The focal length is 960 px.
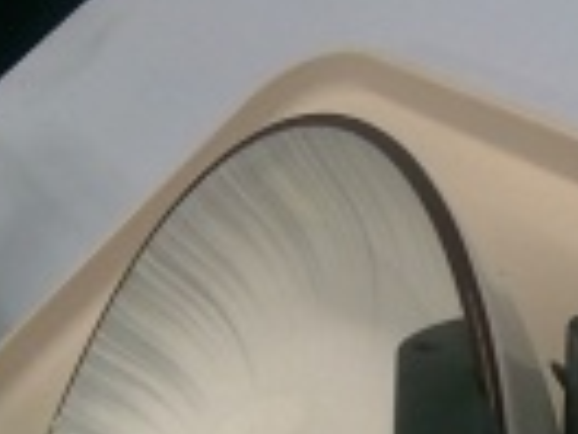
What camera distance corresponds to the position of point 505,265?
0.238 m

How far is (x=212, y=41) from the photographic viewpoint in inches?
15.74

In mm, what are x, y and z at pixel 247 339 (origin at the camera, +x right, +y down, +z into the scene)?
(-8, 25, 192)

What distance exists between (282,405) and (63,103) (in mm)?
276

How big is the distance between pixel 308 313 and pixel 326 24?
0.202m

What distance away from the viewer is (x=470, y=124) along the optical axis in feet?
0.897

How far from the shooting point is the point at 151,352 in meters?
0.204

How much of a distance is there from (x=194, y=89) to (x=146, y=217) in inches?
2.97

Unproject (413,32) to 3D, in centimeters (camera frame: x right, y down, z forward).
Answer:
(4.4, -6.2, 33.0)

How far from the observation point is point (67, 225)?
1.216 ft

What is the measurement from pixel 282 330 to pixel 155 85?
0.764 ft

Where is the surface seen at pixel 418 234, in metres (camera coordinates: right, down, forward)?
(0.021, 0.003, 0.150)

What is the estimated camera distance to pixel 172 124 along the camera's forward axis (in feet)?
1.232

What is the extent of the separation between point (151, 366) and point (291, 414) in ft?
0.112

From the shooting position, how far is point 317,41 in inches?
14.13

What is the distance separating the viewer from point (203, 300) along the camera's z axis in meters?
0.195

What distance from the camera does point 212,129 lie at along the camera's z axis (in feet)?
1.178
